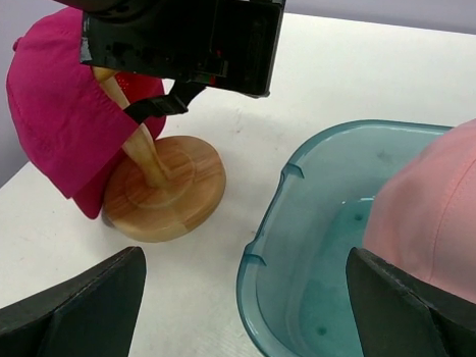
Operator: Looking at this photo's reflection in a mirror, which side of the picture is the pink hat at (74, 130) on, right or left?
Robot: right
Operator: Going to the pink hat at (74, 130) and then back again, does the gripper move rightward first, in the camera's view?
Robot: no
